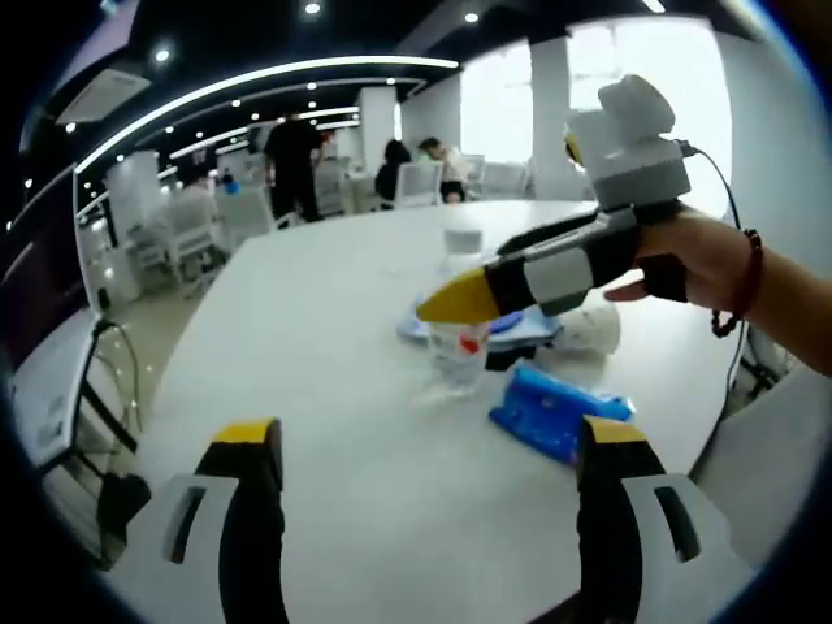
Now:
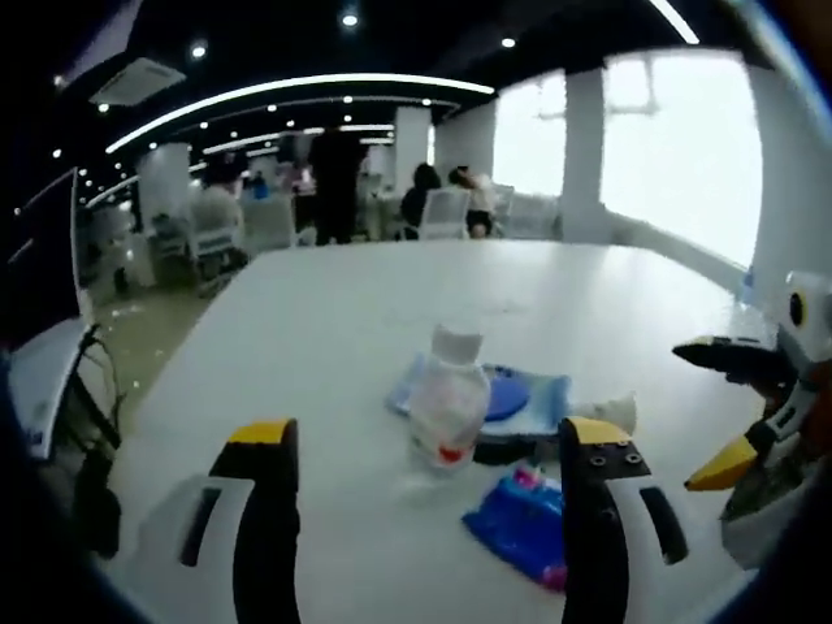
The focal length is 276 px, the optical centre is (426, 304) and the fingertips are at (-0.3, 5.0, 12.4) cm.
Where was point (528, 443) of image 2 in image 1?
[529, 348]
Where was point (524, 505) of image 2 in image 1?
[539, 390]
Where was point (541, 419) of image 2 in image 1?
[537, 326]
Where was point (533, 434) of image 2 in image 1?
[533, 337]
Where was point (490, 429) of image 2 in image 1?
[497, 338]
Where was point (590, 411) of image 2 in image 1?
[580, 318]
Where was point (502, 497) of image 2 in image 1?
[519, 386]
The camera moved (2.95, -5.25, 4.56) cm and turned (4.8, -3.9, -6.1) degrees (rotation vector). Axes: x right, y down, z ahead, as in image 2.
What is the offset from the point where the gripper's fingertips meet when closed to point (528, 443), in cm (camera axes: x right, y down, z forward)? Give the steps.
Same point in image 1: (529, 348)
Lens distortion: too large to triangulate
Depth by eye ≈ 25.3 cm
Right of the camera ≈ 10.9 cm
Down from the camera ≈ 14.8 cm
From the fingertips = (right, down, depth) - fingertips = (10.9, 14.8, 25.3) - (-0.3, 5.0, 12.4) = (11.2, 9.8, 12.9) cm
Between the fingers? no
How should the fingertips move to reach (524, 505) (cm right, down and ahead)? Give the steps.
Same point in image 1: (539, 390)
Lens distortion: too large to triangulate
Depth by eye ≈ 17.2 cm
Right of the camera ≈ 8.0 cm
Down from the camera ≈ 16.4 cm
From the fingertips = (right, down, depth) - fingertips = (8.0, 16.4, 17.2) - (-0.3, 5.0, 12.4) = (8.3, 11.4, 4.8) cm
Between the fingers? no
